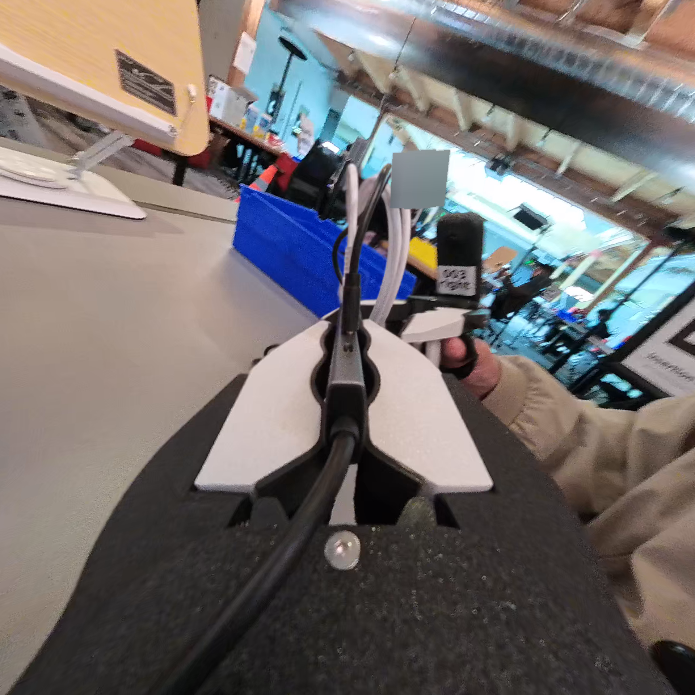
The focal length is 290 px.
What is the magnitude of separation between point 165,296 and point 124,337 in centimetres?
8.7

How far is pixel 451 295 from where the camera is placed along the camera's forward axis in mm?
306

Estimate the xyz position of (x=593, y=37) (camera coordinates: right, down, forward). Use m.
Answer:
(2.180, -2.745, 2.585)

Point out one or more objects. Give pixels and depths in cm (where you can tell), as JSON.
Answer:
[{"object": "dark grey hub", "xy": [346, 372], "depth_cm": 7.7}, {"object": "blue bin", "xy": [286, 244], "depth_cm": 45.5}, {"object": "coiled white USB-C cable", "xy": [395, 256]}, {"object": "black plug", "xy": [350, 300], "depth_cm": 10.5}, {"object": "grey table", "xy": [113, 338], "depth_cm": 23.4}]

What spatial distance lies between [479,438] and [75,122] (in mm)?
4935

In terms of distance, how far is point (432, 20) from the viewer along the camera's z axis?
10.525 ft

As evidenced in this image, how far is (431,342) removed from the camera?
0.682 ft

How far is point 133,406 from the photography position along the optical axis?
0.644 ft

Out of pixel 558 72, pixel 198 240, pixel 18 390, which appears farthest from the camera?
pixel 558 72

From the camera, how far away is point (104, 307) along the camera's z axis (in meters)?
0.26

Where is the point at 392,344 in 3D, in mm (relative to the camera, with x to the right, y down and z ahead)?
(17, -1, 109)

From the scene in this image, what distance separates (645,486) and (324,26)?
20.242 ft

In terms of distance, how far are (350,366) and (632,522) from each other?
0.36 metres

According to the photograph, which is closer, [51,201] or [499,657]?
[499,657]

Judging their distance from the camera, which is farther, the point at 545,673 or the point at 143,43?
the point at 143,43

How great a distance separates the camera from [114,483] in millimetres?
157

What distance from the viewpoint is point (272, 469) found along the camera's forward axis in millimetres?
66

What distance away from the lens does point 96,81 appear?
0.32 meters
